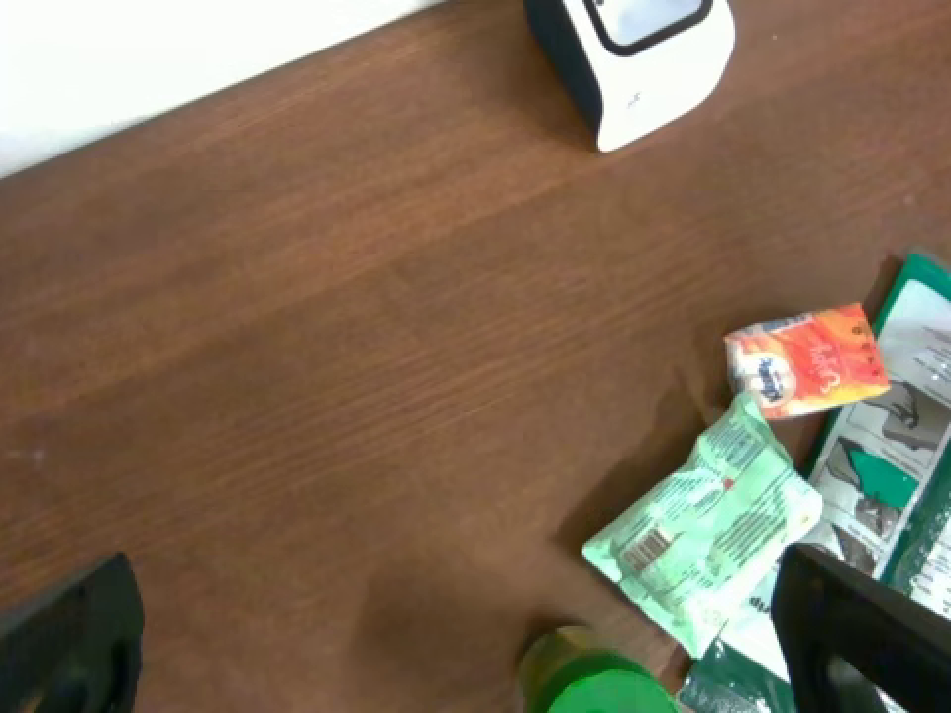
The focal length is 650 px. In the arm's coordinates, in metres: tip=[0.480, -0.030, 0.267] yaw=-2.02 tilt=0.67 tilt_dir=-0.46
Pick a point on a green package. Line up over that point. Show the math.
Green package: at (686, 551)
Spot straight below the gripper: (454, 521)
Error right in the image ≈ 0.123 m
Error up in the image ≈ -0.013 m
Image right, in the arm's axes = (cos(yaw), sin(yaw)) = (cos(-2.02), sin(-2.02)) = (-0.434, -0.901)
Image up, in the arm's axes = (-sin(yaw), cos(yaw)) = (0.901, -0.434)
Move = error right · image right + error up · image up = 0.123 · (-0.434, -0.901) + (-0.013) · (0.901, -0.434) = (-0.065, -0.105) m
Target = tip + move = (0.480, -0.030) + (-0.065, -0.105) = (0.415, -0.135) m
Length of the move = √((-0.065)² + (-0.105)²) = 0.123 m
Already lined up (within 0.02 m)? 0.123 ≥ 0.02, so no
